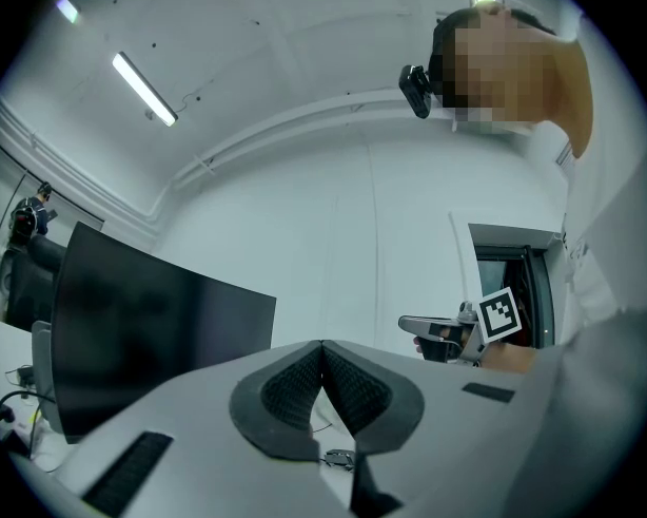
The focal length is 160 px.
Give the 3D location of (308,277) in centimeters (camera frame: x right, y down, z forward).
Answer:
(-10.0, 12.5, 103.0)

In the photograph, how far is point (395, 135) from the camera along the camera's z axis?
1.325m

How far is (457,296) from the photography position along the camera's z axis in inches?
27.99

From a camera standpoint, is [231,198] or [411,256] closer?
[411,256]

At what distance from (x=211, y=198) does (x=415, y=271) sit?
2559mm

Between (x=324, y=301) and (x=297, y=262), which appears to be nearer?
(x=324, y=301)

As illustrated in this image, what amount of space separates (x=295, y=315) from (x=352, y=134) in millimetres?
1903

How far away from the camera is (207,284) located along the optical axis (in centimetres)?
32.2

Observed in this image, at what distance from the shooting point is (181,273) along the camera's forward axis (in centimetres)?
26.3

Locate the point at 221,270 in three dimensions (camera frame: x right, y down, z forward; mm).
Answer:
(-934, 103, 1309)

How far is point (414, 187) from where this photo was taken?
1.040m

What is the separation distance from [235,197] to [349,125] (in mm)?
1574

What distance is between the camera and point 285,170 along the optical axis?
1574 millimetres

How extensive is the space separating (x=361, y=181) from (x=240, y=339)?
4.244 ft

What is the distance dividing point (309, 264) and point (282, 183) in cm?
96.2

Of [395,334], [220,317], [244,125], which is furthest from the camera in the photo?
[244,125]

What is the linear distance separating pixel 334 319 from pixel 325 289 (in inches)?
7.41

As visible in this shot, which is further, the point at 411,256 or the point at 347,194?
the point at 347,194

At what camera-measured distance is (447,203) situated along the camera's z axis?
922mm

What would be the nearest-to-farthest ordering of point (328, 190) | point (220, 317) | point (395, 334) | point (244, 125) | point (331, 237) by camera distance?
point (220, 317) < point (395, 334) < point (331, 237) < point (328, 190) < point (244, 125)

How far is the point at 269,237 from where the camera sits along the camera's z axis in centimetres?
126.6

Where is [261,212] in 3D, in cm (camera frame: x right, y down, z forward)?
(-58.2, -44.2, 141.8)

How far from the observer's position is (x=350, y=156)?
4.463 ft
